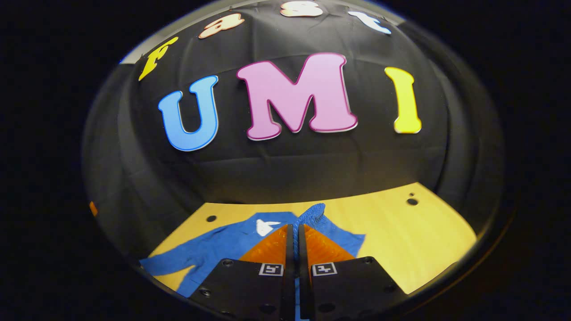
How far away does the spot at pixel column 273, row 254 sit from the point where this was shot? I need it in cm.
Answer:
Roughly 8.4 cm from the viewpoint.
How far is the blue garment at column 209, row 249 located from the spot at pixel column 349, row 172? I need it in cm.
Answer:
About 60.6 cm, straight-line.
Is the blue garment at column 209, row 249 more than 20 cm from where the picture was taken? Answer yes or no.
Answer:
yes
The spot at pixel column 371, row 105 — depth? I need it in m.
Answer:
Close to 0.369 m.
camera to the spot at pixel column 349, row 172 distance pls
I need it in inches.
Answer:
It's roughly 20.0 in from the lens.
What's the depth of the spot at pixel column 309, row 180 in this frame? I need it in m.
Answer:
0.547 m or so.
